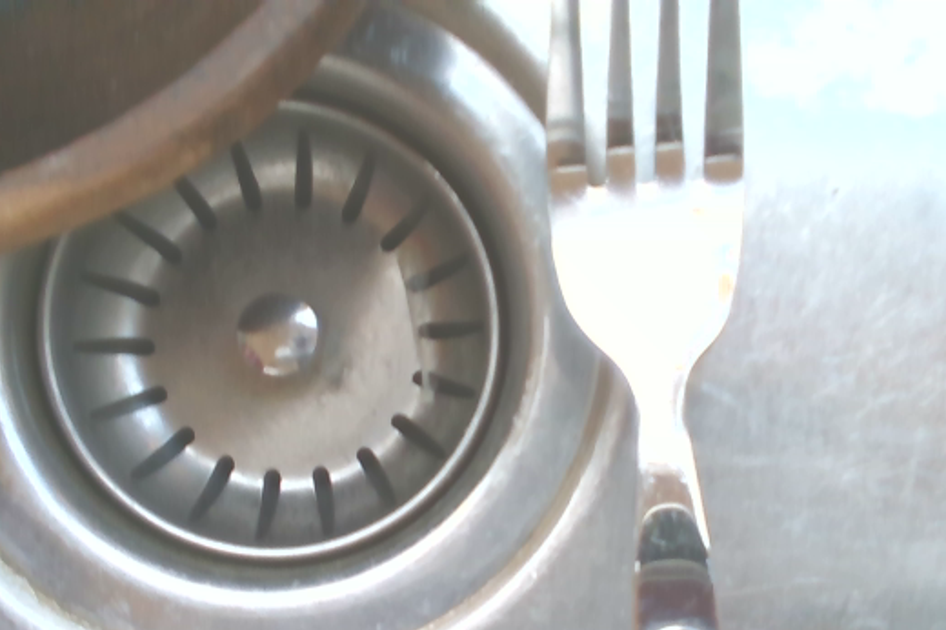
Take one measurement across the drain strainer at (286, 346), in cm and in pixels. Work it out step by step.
True size ≈ 7.6 cm
Edges: (87, 467), (475, 233)
Size in pixels = √((475 − 87)² + (467 − 233)²) = 453 px
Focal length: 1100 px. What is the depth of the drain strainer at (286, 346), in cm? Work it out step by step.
Distance from the camera = focal length × true size ÷ size in pixels = 1100 × 7.6 ÷ 453 = 18.5 cm
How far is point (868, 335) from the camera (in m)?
0.173
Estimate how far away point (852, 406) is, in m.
0.173
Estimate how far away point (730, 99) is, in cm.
15.0
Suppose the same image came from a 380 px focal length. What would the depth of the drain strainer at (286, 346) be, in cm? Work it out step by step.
Distance from the camera = focal length × true size ÷ size in pixels = 380 × 7.6 ÷ 453 = 6.4 cm
